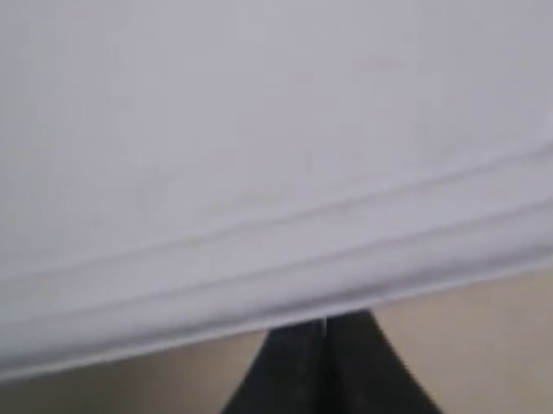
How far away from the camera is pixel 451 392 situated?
159mm

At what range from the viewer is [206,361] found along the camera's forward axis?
0.588 feet

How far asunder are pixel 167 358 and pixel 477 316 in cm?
6.9

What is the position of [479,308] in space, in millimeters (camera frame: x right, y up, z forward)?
(40, -20, 159)

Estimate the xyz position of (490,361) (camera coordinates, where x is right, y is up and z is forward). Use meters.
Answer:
(0.042, -0.030, 0.157)

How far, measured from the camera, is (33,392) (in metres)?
0.19

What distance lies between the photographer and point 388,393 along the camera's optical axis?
0.299 ft

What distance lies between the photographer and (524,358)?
15.4 centimetres

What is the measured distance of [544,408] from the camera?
0.499 feet

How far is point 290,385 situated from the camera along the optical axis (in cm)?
9.4

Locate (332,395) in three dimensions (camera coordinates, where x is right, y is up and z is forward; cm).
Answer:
(0.7, -2.3, 10.2)

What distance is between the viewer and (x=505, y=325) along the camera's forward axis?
0.514 feet

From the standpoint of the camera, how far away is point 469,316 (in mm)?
159
